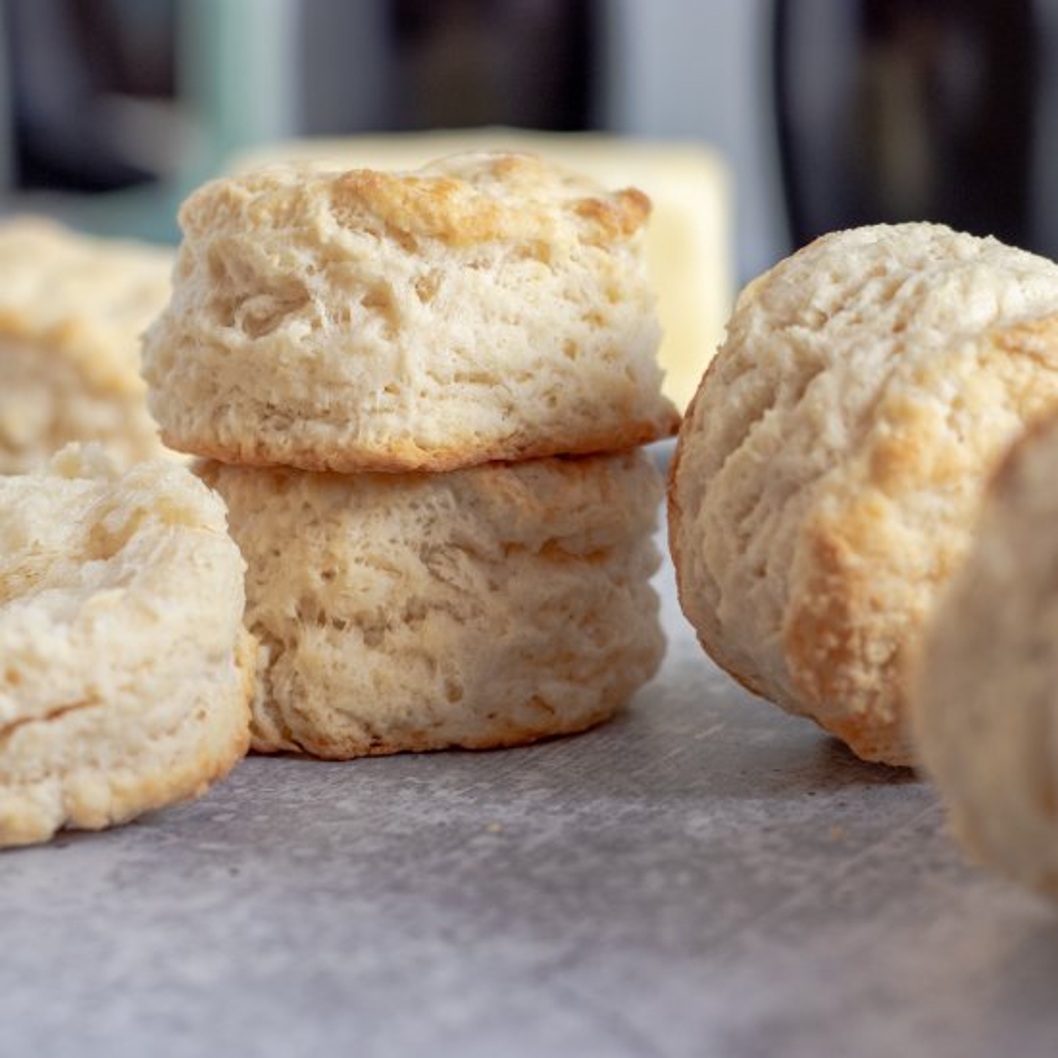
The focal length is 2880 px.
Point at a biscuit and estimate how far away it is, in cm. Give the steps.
Pixel: (406, 320)
Edge pixels: (149, 331), (653, 312)
Span in the image = sqrt((653 - 149)^2 + (331 - 312)^2) = 504 px
Actual span: about 6.2 cm
Distance from the camera = focal length * actual span / span in the image = 2880 * 6.2 / 504 = 35.4 cm
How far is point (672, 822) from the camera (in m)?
0.331
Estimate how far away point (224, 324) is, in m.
0.357
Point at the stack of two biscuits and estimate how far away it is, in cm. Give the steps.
Pixel: (422, 443)
Edge pixels: (364, 172), (485, 743)
Span in the image = sqrt((485 - 364)^2 + (743 - 172)^2) = 584 px
Actual span: about 7.3 cm
Distance from the camera = focal length * actual span / span in the image = 2880 * 7.3 / 584 = 36.0 cm
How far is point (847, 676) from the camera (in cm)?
32.6
